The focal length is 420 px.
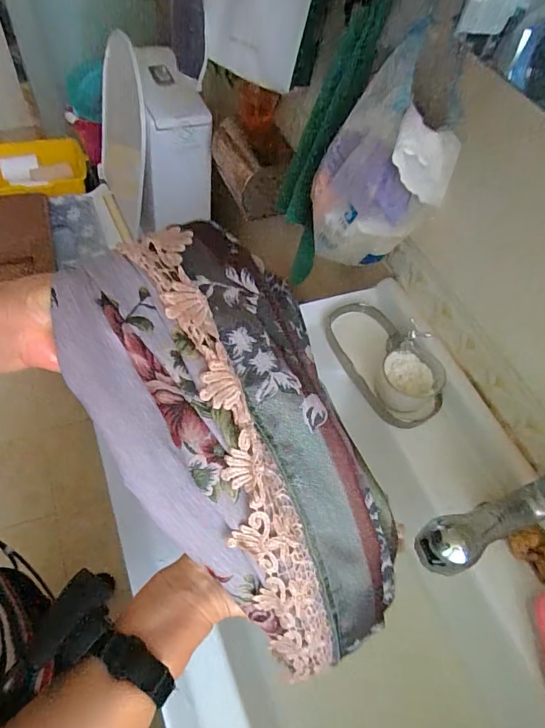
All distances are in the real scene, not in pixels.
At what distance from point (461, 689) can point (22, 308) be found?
2.056 feet

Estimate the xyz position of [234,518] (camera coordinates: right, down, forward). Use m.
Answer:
(-0.029, 0.113, 0.280)

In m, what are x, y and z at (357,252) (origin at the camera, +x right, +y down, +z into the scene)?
(0.116, -0.148, 0.663)

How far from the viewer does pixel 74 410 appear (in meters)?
1.386

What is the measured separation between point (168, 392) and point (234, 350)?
0.053 metres

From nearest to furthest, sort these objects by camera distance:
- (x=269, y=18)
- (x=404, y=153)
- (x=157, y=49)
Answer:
1. (x=404, y=153)
2. (x=269, y=18)
3. (x=157, y=49)

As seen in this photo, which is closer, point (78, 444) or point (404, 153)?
point (404, 153)

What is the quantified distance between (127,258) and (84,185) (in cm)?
130.6

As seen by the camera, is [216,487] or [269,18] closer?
[216,487]

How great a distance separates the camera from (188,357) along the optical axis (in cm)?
27.9

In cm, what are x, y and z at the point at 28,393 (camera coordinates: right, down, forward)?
(-86.2, 11.6, 137.9)

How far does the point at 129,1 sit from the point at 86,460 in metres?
1.256

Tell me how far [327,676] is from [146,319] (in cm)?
53.4

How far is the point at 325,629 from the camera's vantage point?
0.327 m

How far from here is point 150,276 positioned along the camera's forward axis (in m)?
0.287

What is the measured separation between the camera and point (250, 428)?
0.905 feet

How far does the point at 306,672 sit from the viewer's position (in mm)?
336

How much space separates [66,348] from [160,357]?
0.069 meters

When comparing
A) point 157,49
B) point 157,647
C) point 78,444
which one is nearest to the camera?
point 157,647

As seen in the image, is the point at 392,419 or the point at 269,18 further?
the point at 269,18

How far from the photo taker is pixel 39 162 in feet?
4.836

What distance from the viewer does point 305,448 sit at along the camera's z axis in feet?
0.988

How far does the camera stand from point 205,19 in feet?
2.575
